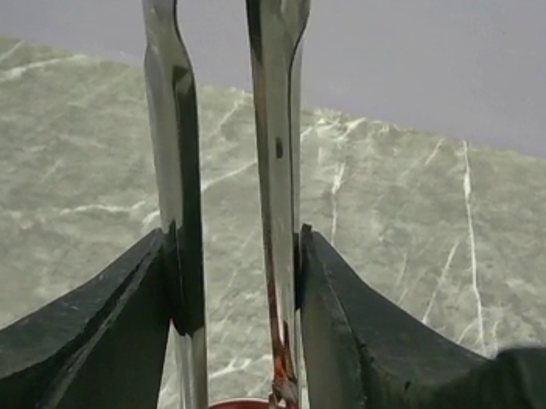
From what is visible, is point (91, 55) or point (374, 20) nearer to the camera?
point (374, 20)

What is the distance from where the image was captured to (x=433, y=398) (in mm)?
46

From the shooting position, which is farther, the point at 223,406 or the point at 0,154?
the point at 0,154

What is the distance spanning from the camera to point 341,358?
0.080 m

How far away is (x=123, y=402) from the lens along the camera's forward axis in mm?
99

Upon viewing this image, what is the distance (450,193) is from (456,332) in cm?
11.6

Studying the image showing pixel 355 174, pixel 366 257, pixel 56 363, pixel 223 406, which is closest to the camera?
pixel 56 363

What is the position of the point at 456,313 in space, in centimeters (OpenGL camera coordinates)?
(12.0, -7.1, -40.9)

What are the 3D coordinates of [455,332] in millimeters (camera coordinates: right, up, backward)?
(117, -82, -401)

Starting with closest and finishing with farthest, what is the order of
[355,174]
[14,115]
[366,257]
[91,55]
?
1. [366,257]
2. [355,174]
3. [14,115]
4. [91,55]

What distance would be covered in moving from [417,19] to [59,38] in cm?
33.3

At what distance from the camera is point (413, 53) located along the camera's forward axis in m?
0.469

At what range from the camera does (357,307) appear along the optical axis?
9.7cm

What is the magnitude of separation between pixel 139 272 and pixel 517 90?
422mm

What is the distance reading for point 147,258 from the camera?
0.123 m

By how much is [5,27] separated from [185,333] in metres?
0.539

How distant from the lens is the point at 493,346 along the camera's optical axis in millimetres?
396

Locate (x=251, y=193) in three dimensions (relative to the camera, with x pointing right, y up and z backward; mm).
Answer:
(-17, 9, -467)

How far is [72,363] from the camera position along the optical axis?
0.248 feet

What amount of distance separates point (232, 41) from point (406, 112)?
6.22 inches

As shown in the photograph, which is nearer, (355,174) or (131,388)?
(131,388)

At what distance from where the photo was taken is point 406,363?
2.87 inches

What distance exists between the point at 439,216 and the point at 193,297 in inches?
13.79
